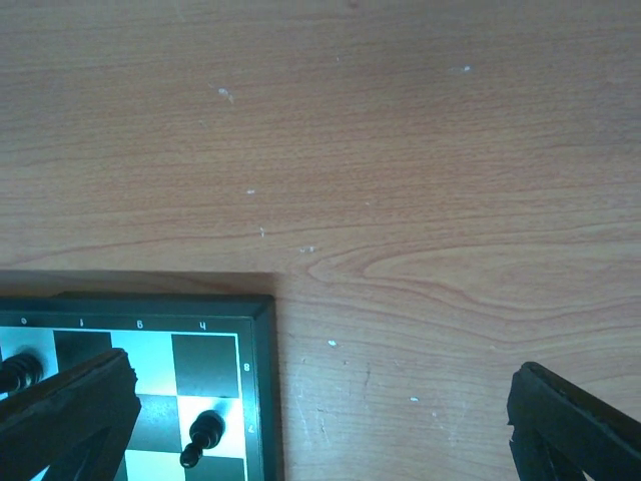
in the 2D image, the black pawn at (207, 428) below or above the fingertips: below
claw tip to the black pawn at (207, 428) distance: 11.8 cm
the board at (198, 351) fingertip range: 10.7 cm
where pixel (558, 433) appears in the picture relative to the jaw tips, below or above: below
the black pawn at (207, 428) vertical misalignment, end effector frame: 8.8 cm down
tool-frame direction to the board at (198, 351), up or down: down
